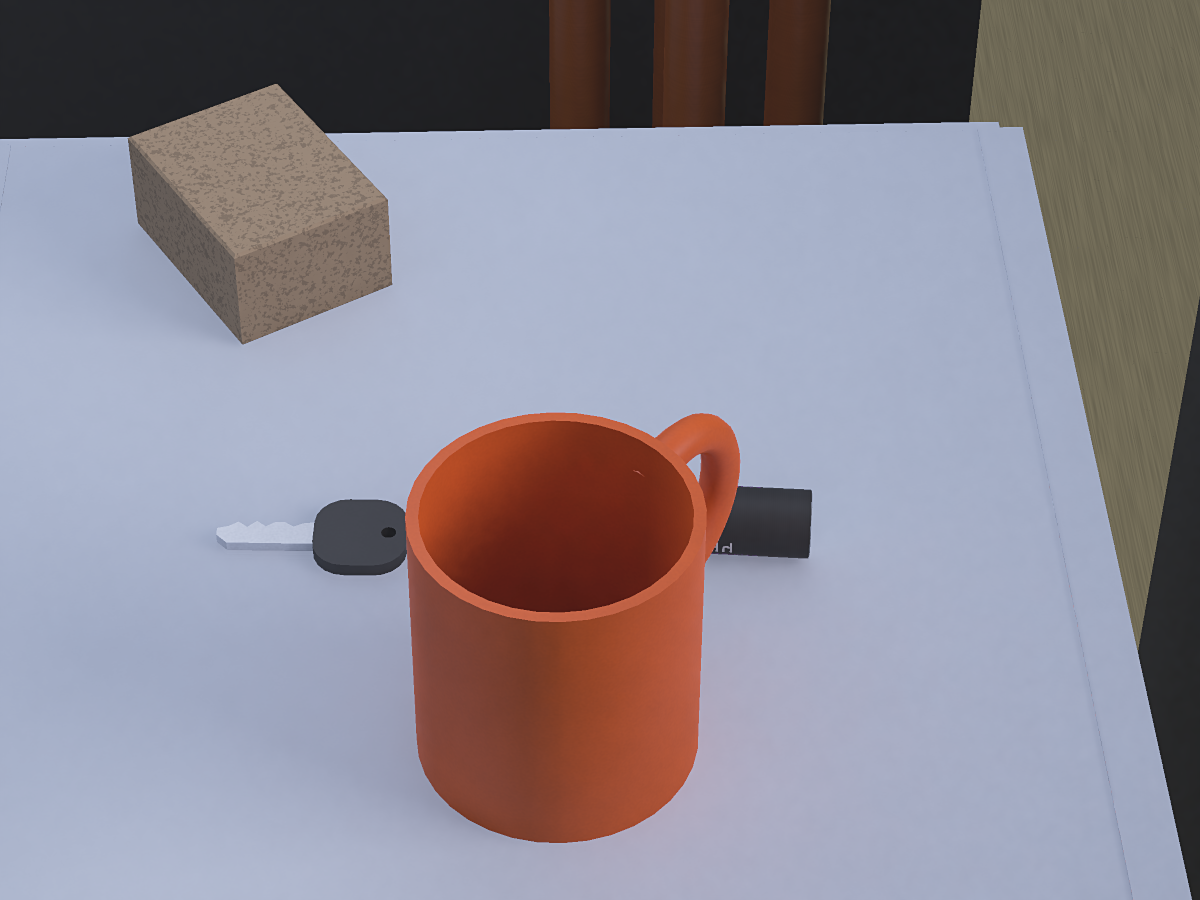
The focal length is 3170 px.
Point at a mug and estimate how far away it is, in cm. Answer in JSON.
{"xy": [574, 681], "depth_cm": 72.9}
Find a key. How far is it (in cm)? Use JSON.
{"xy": [333, 537], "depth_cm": 83.9}
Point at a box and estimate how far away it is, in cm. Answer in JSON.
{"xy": [261, 212], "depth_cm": 89.3}
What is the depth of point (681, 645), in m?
0.744
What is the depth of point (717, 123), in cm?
134.9
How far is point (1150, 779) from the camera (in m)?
0.783
